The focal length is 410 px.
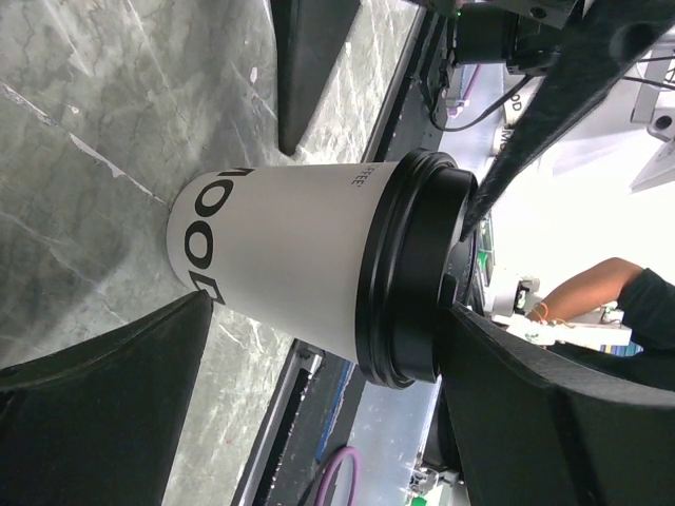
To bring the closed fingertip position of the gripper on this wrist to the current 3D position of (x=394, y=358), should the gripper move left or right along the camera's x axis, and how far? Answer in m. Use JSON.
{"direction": "right", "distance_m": 0.024}

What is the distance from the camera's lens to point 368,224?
12.6 cm

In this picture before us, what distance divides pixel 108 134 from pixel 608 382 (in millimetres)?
168

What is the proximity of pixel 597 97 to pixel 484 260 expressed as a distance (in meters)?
0.904

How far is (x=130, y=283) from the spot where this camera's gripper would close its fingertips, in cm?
8.1

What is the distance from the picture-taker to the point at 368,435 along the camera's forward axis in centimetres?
46.0

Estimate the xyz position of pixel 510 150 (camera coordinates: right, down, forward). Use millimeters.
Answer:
(53, -32, 125)

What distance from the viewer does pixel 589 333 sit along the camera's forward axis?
2.839ft

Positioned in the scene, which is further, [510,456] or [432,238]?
[432,238]

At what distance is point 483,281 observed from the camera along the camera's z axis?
98.9 centimetres

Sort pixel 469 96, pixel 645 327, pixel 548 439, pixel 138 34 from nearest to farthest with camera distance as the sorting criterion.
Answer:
pixel 548 439, pixel 138 34, pixel 469 96, pixel 645 327

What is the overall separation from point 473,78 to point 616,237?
767mm

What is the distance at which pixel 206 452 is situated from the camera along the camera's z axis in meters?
0.229

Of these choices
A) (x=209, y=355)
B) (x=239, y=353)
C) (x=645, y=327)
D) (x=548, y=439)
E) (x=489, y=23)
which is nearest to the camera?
(x=548, y=439)

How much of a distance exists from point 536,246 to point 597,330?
1.062 ft

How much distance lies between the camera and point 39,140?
5.15 inches

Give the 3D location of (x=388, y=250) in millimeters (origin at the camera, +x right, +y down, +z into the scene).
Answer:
(15, -2, 120)

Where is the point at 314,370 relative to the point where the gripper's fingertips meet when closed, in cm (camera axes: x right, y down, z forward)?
(-1.1, 7.2, 17.5)

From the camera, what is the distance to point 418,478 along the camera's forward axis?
2.367ft

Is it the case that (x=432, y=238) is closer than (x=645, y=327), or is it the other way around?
(x=432, y=238)

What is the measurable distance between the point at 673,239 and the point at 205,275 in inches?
50.85

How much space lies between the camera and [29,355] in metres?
0.139

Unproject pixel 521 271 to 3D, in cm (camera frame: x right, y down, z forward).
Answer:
(50.8, 4.3, 112.6)

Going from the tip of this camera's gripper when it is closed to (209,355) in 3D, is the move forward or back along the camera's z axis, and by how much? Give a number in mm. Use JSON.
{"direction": "forward", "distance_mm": 69}

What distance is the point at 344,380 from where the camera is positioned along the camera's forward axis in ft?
1.216

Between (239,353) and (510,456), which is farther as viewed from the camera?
(239,353)

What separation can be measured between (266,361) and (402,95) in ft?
0.922
